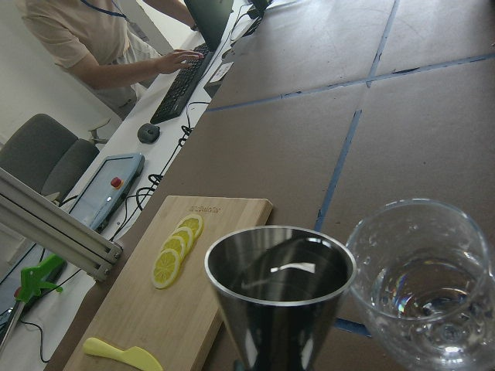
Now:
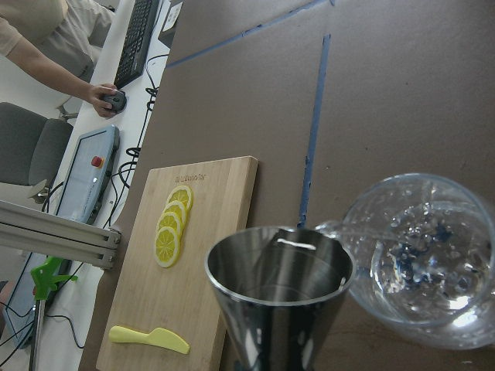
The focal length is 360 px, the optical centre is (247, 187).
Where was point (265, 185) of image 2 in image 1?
hidden
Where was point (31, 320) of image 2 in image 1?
[3, 321]
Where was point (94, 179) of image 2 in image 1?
[108, 198]
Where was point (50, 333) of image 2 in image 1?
[18, 340]
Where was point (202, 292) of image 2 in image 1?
[189, 318]
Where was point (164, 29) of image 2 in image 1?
[211, 81]
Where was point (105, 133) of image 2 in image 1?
[131, 159]
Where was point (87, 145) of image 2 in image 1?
[110, 166]
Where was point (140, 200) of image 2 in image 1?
[150, 222]
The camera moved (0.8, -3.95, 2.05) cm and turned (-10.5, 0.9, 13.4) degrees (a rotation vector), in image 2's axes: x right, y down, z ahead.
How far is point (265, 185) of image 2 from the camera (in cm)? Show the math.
Same point in image 1: hidden, so can't triangulate
Depth by eye ≈ 47.4 cm
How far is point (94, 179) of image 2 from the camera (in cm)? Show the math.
Same point in image 1: (108, 198)
Lens distortion: small
Corrected for the turn = (108, 198) rotated by (10.5, -0.9, -13.4) degrees = (100, 165)
Disparity in y = 165 − 179 = -14 px
Pixels from centre = 165 − 187 = -22 px
Depth = (focal length × move down − pixels from centre × move ahead) ÷ disparity = (360 × (-3.95) − (-22) × 2.05) ÷ (-14) = (-1422 − (-45.1)) ÷ (-14) = -1376.9 ÷ (-14) = 98.4 cm
